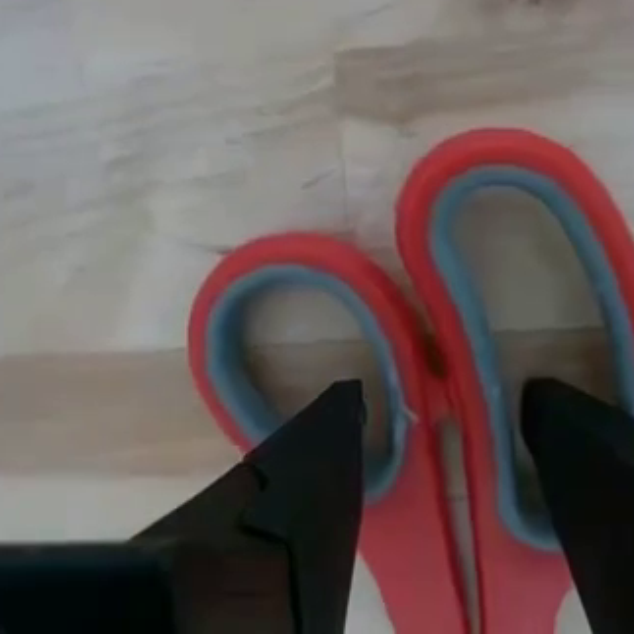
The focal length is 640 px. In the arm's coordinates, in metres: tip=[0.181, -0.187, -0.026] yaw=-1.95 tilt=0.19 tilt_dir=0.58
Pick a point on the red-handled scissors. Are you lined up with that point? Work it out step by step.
Red-handled scissors: pixel (472, 364)
Spot straight below the gripper: (444, 398)
Gap right in the picture ≈ 0.005 m
Gap up in the picture ≈ 0.013 m
Picture right, in the arm's axes = (cos(yaw), sin(yaw)) = (cos(-1.95), sin(-1.95)) = (-0.370, -0.929)
Picture up, in the arm's axes = (-sin(yaw), cos(yaw)) = (0.929, -0.370)
Move = gap right * picture right + gap up * picture up = 0.005 * (-0.370, -0.929) + 0.013 * (0.929, -0.370) = (0.010, -0.009) m
Target = tip + move = (0.181, -0.187) + (0.010, -0.009) = (0.191, -0.196) m
Distance to move = sqrt(0.010^2 + (-0.009)^2) = 0.013 m
Lined up (within 0.02 m)? 0.013 < 0.02, so yes
